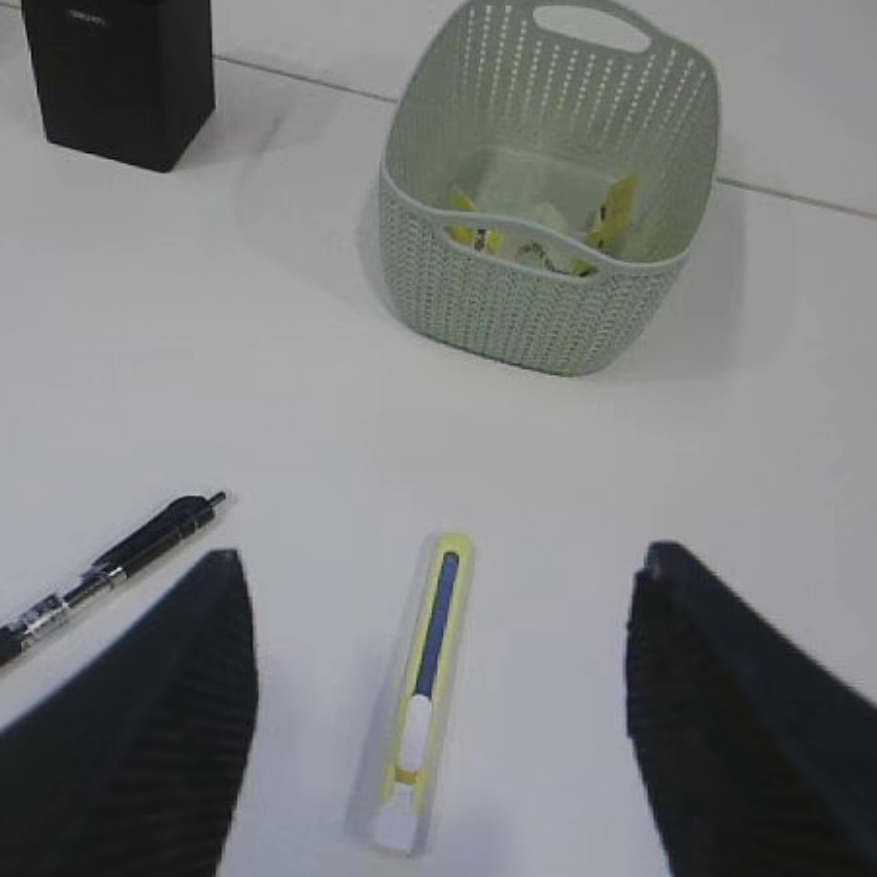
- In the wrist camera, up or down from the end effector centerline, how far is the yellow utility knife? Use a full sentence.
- In the gripper frame, the vertical correction needed to align with the yellow utility knife is 18.9 cm down.
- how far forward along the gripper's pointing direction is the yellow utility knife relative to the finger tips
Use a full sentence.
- Projected onto the approach axis, the distance from the fingertips to the yellow utility knife comes to 14.8 cm.
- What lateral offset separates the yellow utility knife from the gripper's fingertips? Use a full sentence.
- Taken left-right from the claw, the yellow utility knife is located 0.7 cm to the left.
